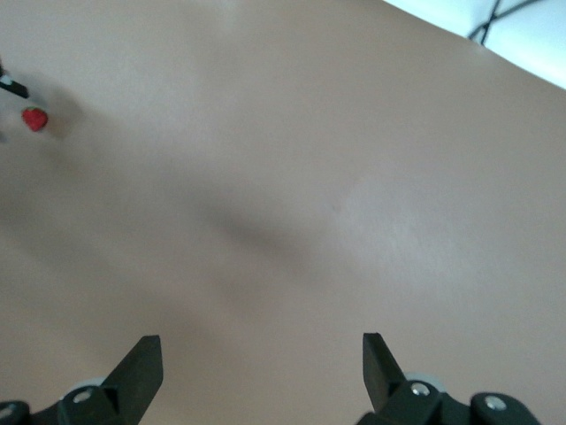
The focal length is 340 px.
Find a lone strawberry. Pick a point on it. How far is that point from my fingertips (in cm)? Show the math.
Where the fingertips would meet: pixel (262, 338), depth ≈ 16.4 cm
Lone strawberry: pixel (34, 119), depth ≈ 54.2 cm
Forward = object depth - fingertip depth = 54.2 - 16.4 = 37.8 cm
Right of the fingertips ≈ -39.0 cm
Down from the fingertips ≈ -21.0 cm
Total distance = √(forward² + right² + down²) = √(37.8² + (-39.0)² + (-21.0)²) = 58.2 cm
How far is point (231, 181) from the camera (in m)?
0.495
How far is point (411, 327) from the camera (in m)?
0.456
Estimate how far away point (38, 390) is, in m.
0.509
